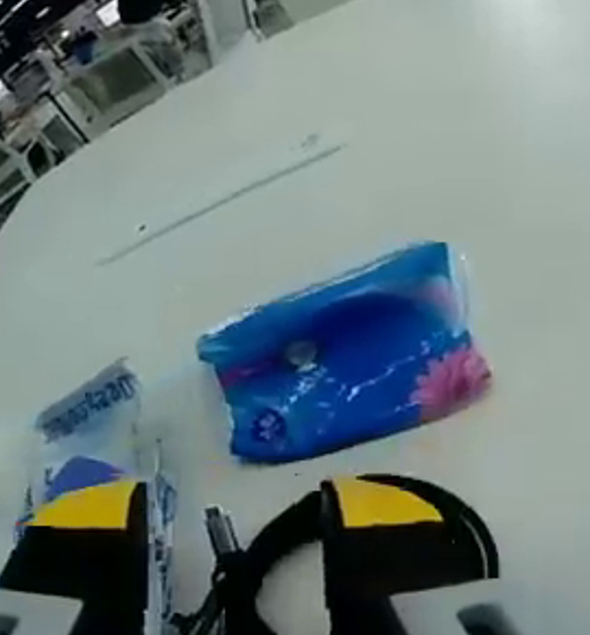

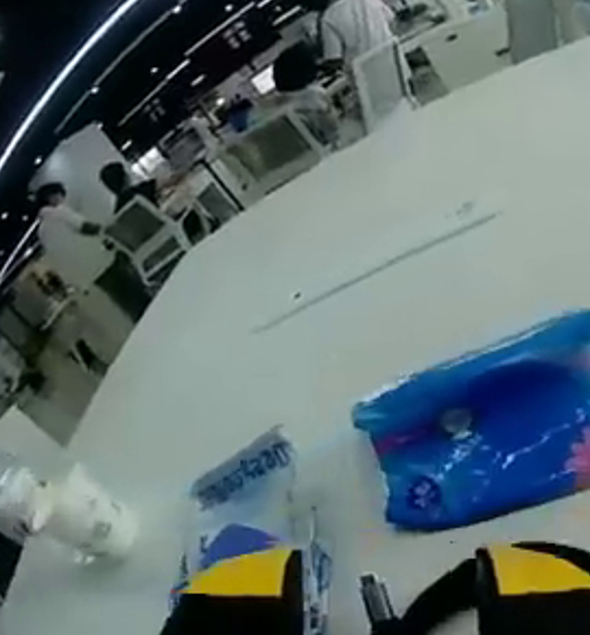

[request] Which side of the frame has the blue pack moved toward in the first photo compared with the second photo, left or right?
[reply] Left.
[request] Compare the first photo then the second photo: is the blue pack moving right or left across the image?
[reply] Right.
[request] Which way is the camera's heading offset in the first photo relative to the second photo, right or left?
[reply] Right.
